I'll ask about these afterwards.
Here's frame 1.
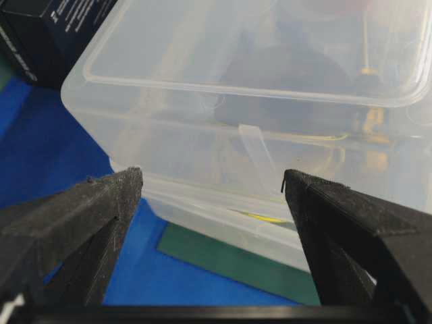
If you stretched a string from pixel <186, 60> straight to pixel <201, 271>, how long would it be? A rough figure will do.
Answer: 16 cm.
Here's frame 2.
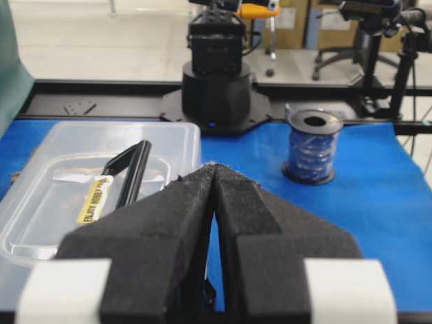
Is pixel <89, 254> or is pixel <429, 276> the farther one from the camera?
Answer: Pixel <429, 276>.
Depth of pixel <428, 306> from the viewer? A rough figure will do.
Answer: 9 cm.
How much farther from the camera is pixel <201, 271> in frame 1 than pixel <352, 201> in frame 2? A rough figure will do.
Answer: 19 cm.
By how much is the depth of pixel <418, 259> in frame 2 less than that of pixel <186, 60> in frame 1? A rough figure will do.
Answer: 24 cm.
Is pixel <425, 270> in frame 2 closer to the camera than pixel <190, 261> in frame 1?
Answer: Yes.
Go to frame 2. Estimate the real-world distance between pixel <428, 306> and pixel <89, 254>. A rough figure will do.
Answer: 7 cm.
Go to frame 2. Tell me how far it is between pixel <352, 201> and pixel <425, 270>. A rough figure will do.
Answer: 3 cm.
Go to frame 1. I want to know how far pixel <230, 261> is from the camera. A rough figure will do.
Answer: 31 cm.
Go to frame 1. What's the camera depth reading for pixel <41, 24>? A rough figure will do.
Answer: 28 cm.
